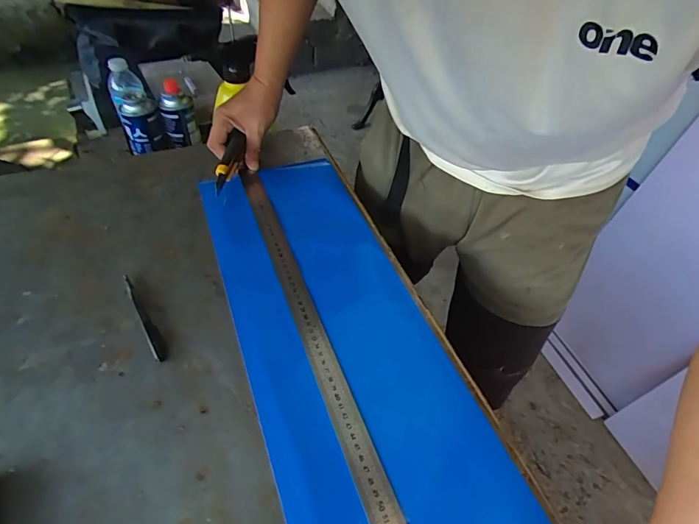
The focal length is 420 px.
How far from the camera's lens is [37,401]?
0.39 m

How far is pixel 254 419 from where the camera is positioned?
1.273 ft

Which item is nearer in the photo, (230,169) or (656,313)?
(230,169)

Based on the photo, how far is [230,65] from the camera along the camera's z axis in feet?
2.50

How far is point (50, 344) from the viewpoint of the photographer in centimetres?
42.8

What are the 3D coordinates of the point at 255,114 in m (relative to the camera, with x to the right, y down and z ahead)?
(-0.137, -0.215, 0.610)

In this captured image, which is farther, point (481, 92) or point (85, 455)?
point (85, 455)

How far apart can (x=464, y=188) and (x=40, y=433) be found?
0.51m

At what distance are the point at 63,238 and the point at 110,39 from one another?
77.9 centimetres

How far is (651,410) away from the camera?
1.10 m

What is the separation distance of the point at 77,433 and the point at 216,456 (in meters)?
0.13

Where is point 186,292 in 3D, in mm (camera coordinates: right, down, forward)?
(-187, 35, 483)

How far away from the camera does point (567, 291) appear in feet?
1.86

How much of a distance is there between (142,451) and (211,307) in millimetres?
156

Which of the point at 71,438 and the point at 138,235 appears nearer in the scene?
the point at 71,438

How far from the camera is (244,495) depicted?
0.34 meters

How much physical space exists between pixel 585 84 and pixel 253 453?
0.38m

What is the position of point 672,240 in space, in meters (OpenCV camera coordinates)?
(0.879, -0.059, 1.142)

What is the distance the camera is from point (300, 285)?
0.50 m

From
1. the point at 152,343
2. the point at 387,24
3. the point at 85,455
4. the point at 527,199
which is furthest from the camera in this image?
the point at 527,199

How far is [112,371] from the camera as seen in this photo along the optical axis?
41.3cm

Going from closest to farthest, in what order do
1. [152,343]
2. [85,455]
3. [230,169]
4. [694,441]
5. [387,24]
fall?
1. [694,441]
2. [387,24]
3. [85,455]
4. [152,343]
5. [230,169]

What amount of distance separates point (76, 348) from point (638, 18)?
52.1cm
